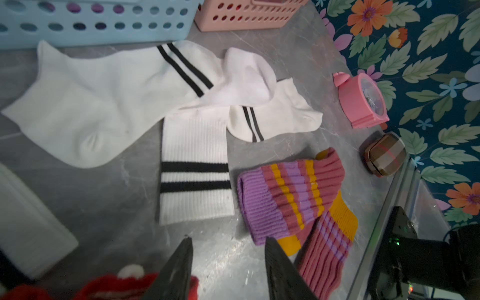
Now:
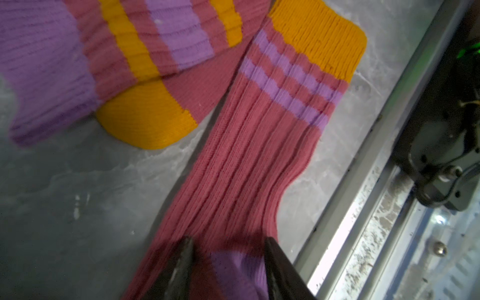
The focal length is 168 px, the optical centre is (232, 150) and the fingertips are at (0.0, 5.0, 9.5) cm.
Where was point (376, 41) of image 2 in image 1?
[359, 222]
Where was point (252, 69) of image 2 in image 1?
[321, 227]
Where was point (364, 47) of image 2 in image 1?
[357, 225]
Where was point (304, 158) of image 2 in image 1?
[338, 279]
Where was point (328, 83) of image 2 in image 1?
[345, 240]
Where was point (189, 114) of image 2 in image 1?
[299, 242]
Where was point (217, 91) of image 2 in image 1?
[309, 234]
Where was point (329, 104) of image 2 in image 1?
[346, 251]
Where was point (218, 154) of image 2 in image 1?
[307, 268]
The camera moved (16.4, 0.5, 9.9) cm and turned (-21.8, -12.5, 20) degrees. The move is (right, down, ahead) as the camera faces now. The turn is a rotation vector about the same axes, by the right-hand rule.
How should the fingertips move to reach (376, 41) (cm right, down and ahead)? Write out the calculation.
Same point in image 1: (359, 222)
Lens distortion: small, but non-square pixels can throw off triangulation
Depth by eye ≈ 13.4 cm
Right of the camera ≈ 11.6 cm
Down from the camera ≈ -8.2 cm
From the fingertips = (right, down, depth) − fingertips = (11.6, -8.2, 13.4) − (0.0, 5.0, 9.5) = (11.6, -13.2, 3.9) cm
Would the fingertips close on that exact spot? no
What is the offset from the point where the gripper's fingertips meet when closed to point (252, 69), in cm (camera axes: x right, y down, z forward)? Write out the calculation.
Same point in image 1: (321, 227)
Lens distortion: small
With the camera's turn undone = (321, 227) rotated by (21.8, 12.5, -20) degrees = (379, 122)
Shift in x = 379 − 252 = 127 px
Pixels from centre = 379 − 232 = 147 px
Depth = (focal length × move right − pixels from centre × move ahead) ÷ shift = (168 × 16.4 − 147 × 9.9) ÷ 127 = (2755.2 − 1455.3) ÷ 127 = 1299.9 ÷ 127 = 10.2 cm
Right of the camera ≈ 1.2 cm
Down from the camera ≈ -4.6 cm
From the fingertips = (right, down, depth) − fingertips = (1.2, -4.6, 10.2) − (0.0, 5.0, 9.5) = (1.2, -9.6, 0.7) cm
Would the fingertips close on that exact spot? no
